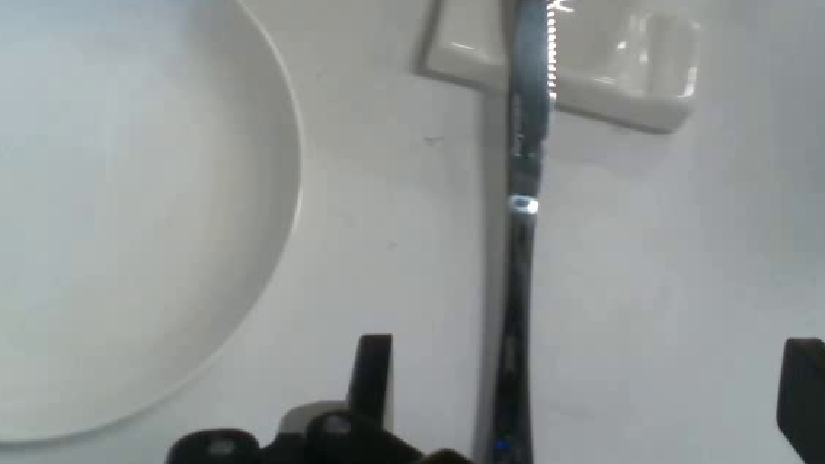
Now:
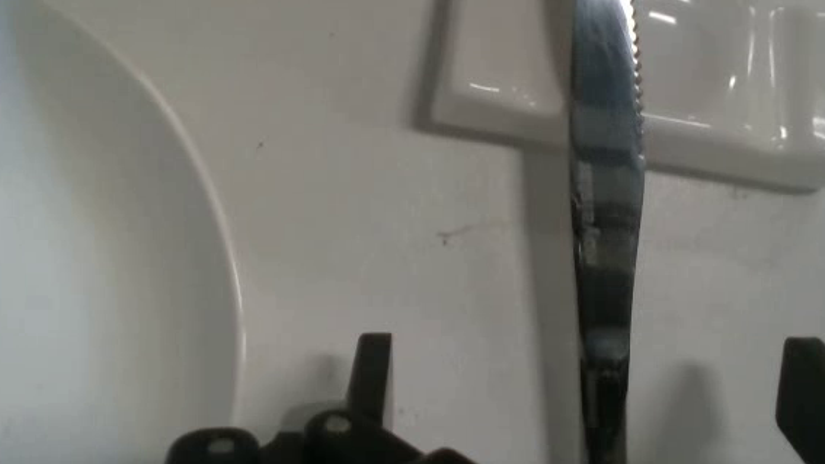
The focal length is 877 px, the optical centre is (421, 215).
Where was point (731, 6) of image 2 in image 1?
[618, 9]
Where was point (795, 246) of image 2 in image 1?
[654, 167]
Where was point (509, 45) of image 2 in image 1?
[477, 22]
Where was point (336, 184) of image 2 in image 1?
[362, 104]
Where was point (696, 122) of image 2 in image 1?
[589, 77]
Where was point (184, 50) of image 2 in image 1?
[273, 14]
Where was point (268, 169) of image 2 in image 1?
[320, 91]
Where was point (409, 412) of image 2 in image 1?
[398, 248]
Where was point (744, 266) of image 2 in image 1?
[620, 177]
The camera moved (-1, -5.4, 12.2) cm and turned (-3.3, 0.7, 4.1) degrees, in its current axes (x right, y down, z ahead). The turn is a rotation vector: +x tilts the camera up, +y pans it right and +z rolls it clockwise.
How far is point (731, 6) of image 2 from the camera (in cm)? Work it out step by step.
In image 1: (618, 9)
Lens distortion: small
Without the rotation = (618, 9) rotated by (3.3, -0.7, -4.1) degrees = (593, -58)
Shift in x = 593 − 731 = -138 px
Pixels from centre = 593 − 421 = 172 px
Depth = (focal length × move right − pixels from centre × move ahead) / shift = (877 × (-1) − 172 × 12.2) / (-138) = (-877 − 2098.4) / (-138) = -2975.4 / (-138) = 21.6 cm
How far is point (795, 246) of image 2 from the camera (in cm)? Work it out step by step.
In image 1: (654, 167)
Lens distortion: small
Without the rotation = (654, 167) rotated by (3.3, -0.7, -4.1) degrees = (638, 100)
Shift in x = 638 − 795 = -157 px
Pixels from centre = 638 − 421 = 217 px
Depth = (focal length × move right − pixels from centre × move ahead) / shift = (877 × (-1) − 217 × 12.2) / (-157) = (-877 − 2647.4) / (-157) = -3524.4 / (-157) = 22.4 cm
